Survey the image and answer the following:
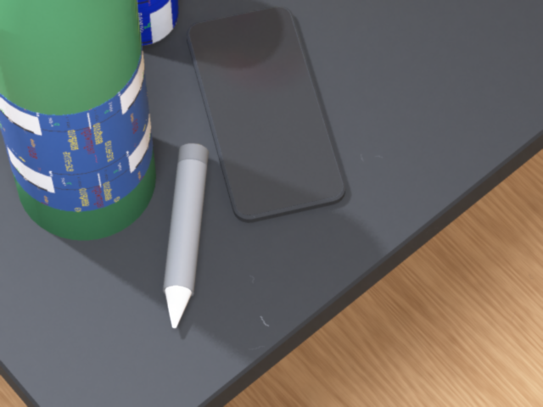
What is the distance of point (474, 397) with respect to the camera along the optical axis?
68.58 inches

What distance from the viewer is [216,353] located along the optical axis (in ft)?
3.356

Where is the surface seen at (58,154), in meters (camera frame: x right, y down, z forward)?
(-0.120, -0.027, 0.958)

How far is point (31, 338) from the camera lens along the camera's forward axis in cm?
102.6

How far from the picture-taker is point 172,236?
1.040 meters

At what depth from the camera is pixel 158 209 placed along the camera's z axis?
1067mm

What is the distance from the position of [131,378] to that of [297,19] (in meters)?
0.274

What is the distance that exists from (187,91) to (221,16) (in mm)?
62

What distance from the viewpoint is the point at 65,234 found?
1052mm

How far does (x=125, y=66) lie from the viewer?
912 mm

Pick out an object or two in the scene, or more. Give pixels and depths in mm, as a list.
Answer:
- marker (185, 228): 1040 mm

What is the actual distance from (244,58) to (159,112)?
66 mm

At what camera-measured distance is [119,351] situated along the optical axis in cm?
102.3

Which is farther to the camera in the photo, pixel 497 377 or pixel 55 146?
pixel 497 377

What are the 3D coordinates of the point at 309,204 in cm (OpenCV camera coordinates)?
(2.4, 0.1, 106.1)

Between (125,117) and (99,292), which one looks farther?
(99,292)

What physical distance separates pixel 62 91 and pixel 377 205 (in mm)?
254

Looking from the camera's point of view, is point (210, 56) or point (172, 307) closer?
point (172, 307)
